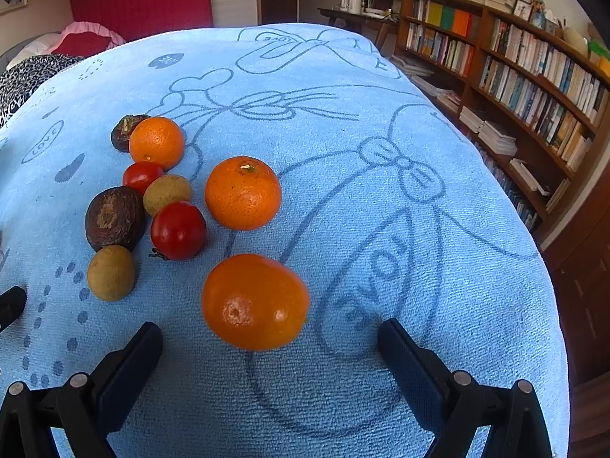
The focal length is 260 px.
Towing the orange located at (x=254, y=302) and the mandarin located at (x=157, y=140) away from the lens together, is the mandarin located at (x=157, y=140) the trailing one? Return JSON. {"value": "no"}
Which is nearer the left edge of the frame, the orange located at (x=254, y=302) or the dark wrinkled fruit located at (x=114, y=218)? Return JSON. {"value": "the dark wrinkled fruit"}
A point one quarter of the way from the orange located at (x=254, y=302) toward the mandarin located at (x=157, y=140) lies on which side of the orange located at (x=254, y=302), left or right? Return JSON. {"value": "left"}
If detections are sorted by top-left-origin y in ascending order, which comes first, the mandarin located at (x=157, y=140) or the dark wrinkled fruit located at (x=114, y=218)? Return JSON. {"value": "the mandarin"}
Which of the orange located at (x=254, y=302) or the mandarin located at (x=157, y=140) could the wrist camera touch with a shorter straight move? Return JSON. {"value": "the orange"}
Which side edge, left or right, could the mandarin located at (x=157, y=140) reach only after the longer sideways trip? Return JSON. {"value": "right"}
